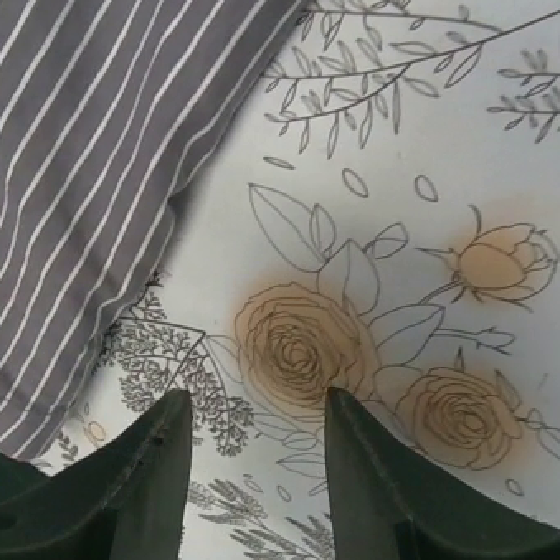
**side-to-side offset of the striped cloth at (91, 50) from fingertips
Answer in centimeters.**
3.7 centimeters to the left.

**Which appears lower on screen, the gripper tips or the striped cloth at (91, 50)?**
The gripper tips.

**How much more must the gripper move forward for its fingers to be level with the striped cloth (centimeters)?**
5.6 centimeters.

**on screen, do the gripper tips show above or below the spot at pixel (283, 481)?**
Above.

